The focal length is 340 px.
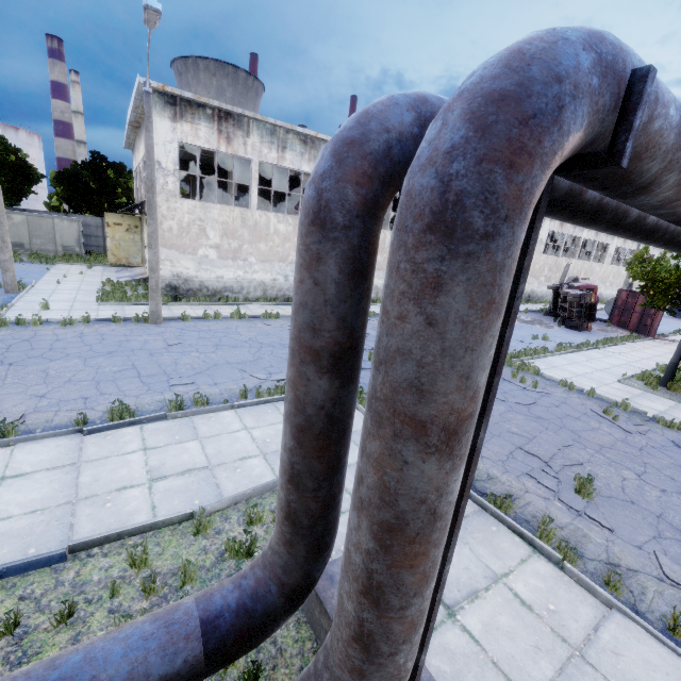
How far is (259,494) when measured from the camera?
5797mm

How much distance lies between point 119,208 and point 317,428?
42.3 meters

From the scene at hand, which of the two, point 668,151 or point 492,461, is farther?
point 492,461

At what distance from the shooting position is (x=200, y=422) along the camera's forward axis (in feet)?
25.3

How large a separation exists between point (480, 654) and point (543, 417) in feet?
25.3

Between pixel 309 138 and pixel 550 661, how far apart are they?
22743mm

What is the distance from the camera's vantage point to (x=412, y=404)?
1.58m

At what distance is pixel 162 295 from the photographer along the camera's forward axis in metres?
18.0

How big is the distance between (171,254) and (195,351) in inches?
341

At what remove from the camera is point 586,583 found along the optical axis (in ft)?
15.7

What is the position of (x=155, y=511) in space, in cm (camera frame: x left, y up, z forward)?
(284, -263, 524)

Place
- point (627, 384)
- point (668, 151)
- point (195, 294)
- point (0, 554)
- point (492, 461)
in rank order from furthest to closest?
point (195, 294), point (627, 384), point (492, 461), point (0, 554), point (668, 151)

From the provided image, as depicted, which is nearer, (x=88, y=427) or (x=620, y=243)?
(x=88, y=427)

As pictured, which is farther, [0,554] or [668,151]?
[0,554]

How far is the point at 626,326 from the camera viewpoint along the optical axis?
27.9 metres

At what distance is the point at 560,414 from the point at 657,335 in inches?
940

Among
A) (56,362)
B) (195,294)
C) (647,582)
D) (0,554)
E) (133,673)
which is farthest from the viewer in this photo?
(195,294)

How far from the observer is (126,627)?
8.63 ft

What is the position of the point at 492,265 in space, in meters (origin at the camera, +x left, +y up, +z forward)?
(-0.62, 0.31, 1.39)

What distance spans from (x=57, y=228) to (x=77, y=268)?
7763 millimetres

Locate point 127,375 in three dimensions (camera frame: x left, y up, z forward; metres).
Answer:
(6.00, -0.97, 9.57)

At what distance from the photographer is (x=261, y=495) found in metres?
5.81

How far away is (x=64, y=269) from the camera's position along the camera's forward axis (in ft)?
80.4
